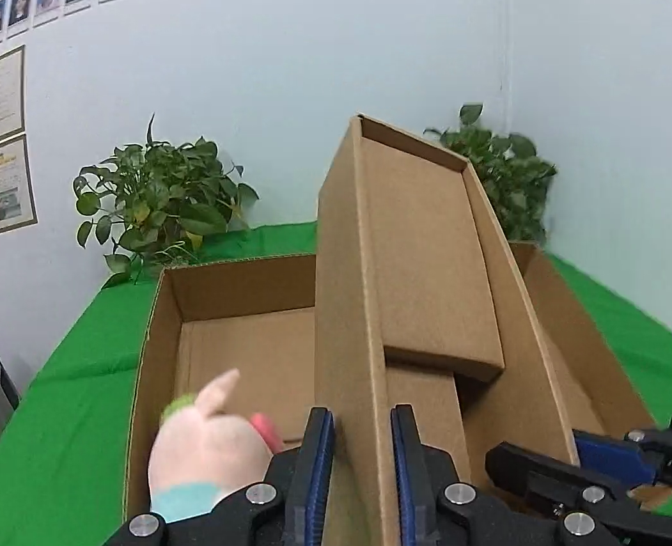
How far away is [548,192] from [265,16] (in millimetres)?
1061

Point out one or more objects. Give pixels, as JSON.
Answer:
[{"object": "pink plush toy", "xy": [211, 447]}, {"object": "narrower cardboard tray", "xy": [352, 319]}]

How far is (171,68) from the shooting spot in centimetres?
104.5

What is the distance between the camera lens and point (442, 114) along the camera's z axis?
4.017ft

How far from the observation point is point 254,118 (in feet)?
3.809

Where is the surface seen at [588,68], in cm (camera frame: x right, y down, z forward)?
(71.0, -61.9, 85.7)

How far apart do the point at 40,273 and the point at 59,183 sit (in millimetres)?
367

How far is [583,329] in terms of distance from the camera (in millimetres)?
415

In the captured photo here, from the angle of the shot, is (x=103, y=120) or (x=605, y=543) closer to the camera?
(x=605, y=543)

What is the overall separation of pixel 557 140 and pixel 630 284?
0.506 m

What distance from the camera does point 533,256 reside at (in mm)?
509

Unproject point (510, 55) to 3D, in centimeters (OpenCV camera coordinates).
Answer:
(60.3, -79.8, 115.8)

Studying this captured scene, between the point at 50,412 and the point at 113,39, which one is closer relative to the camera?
the point at 50,412

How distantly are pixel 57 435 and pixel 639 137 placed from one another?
130.6cm

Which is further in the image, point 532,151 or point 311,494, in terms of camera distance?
point 532,151

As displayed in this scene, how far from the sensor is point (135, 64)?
101.7cm

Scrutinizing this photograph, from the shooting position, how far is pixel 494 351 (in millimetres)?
165

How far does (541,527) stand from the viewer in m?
0.060
